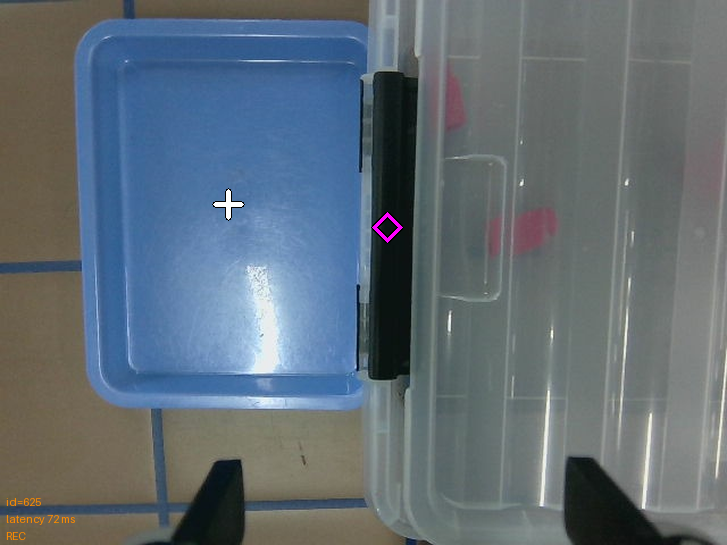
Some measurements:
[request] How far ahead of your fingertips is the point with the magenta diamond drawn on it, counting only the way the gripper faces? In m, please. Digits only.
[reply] 0.155
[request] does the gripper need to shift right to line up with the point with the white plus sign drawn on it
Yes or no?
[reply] no
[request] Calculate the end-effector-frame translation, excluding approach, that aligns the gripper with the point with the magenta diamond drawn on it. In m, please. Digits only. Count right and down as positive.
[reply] -0.001, -0.069
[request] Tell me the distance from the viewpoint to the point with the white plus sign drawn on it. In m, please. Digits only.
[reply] 0.478
